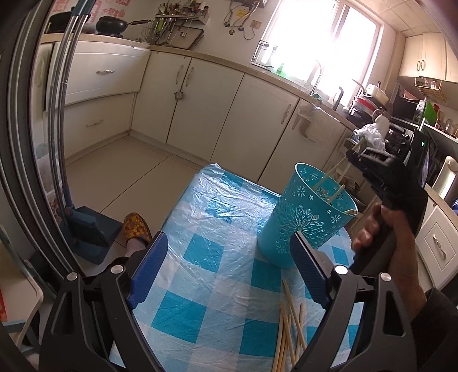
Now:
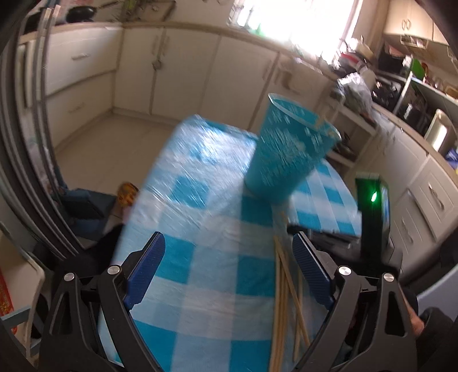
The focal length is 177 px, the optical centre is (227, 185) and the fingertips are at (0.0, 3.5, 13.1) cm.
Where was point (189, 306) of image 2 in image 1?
[195, 362]
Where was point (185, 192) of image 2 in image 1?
[199, 252]
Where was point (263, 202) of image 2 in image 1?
[273, 266]
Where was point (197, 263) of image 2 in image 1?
[206, 325]
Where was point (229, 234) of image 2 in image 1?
[239, 298]
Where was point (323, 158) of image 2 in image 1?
[337, 231]
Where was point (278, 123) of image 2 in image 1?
[300, 198]
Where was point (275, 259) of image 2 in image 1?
[279, 322]
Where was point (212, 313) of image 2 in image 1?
[216, 369]
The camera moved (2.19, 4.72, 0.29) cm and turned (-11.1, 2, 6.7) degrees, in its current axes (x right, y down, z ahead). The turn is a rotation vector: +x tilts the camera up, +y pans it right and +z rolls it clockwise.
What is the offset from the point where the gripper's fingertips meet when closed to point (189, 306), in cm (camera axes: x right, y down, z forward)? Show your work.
Same point in image 1: (195, 362)
Lens distortion: too large to triangulate
Estimated depth ≈ 15.4 cm
Right of the camera ≈ -4.2 cm
Down from the camera ≈ 13.0 cm
Offset = (right, down, depth) - fingertips = (-4.2, 13.0, 15.4) - (0.0, 3.5, 13.1) = (-4.2, 9.5, 2.3) cm
If I closed now, would that point be between the fingertips? no
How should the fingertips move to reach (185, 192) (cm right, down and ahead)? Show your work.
Same point in image 1: (199, 252)
Lens distortion: too large to triangulate
Estimated depth ≈ 26.5 cm
Right of the camera ≈ -6.5 cm
Down from the camera ≈ 1.0 cm
Offset = (right, down, depth) - fingertips = (-6.5, 1.0, 26.5) - (0.0, 3.5, 13.1) = (-6.5, -2.5, 13.4) cm
If I closed now, would that point be between the fingertips? no
